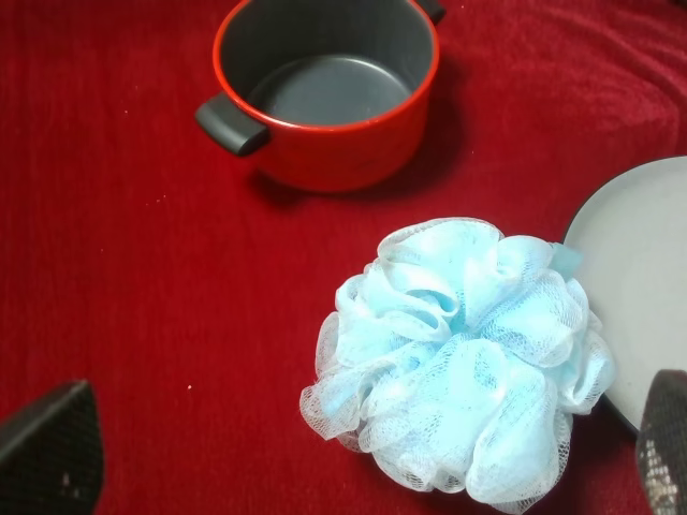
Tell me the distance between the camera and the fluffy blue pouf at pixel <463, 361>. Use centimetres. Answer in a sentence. The depth of the fluffy blue pouf at pixel <463, 361> is 28.8 centimeters.
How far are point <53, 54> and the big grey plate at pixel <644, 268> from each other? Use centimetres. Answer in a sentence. As the crow flies, point <53, 54> to the big grey plate at pixel <644, 268> is 46.7 centimeters.
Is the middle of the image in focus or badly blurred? Reasonably in focus
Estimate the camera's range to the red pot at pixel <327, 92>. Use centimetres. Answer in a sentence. The z-distance from the camera to the red pot at pixel <327, 92> is 49.8 centimeters.
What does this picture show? A light-blue mesh bath pouf sits near a red pot with a dark interior and a pale grey plate on red fabric, with dark gripper tips at the lower edges.
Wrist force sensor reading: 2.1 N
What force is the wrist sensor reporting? 2.1 N
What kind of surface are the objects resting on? They are resting on a deep red cloth.
